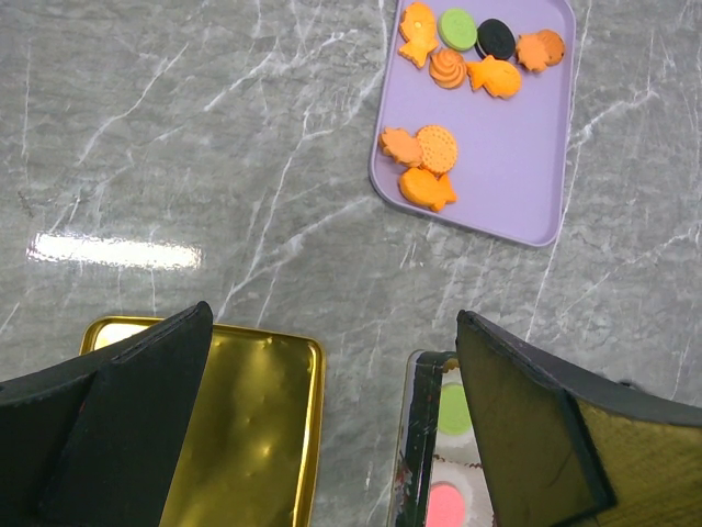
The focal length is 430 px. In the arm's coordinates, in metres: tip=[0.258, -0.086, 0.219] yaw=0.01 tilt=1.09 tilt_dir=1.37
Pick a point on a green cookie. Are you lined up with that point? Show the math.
Green cookie: pixel (456, 26)
Where the gripper would land if lowered vertically: (248, 327)
Error right in the picture ≈ 0.193 m
Error up in the picture ≈ 0.309 m
Picture right, in the arm's axes = (cos(yaw), sin(yaw)) = (cos(0.01), sin(0.01)) = (1.000, 0.010)
Picture up, in the arm's axes = (-sin(yaw), cos(yaw)) = (-0.010, 1.000)
Move = error right * picture right + error up * picture up = 0.193 * (1.000, 0.010) + 0.309 * (-0.010, 1.000) = (0.190, 0.311) m
Target = tip + move = (0.258, -0.086) + (0.190, 0.311) = (0.448, 0.225) m
Distance to move = sqrt(0.190^2 + 0.311^2) = 0.364 m
Lined up (within 0.02 m)? 0.364 >= 0.02, so no
